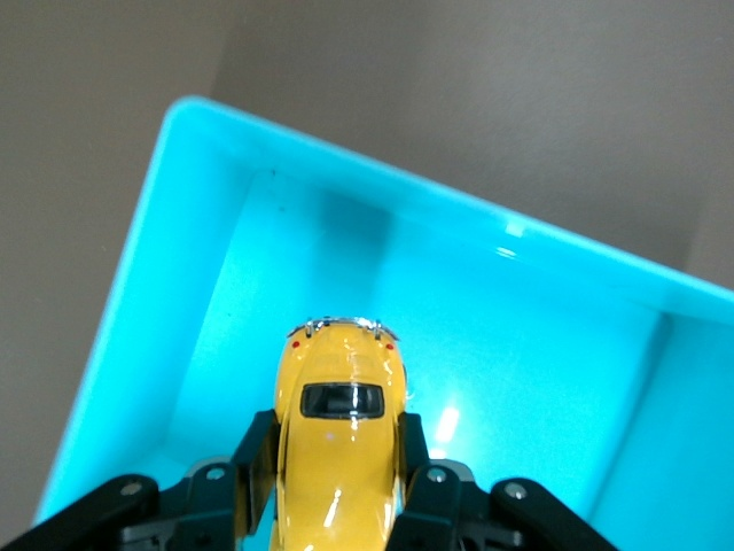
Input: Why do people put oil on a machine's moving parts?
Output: Oil reduces friction, so the parts move smoothly and wear out more slowly.
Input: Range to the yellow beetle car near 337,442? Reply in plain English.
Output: 0.134 m, roughly.
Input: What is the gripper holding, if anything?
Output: A yellow toy car.
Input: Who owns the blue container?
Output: I can't tell from the photo who owns it.
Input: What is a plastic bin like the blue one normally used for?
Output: Storing or carrying things.
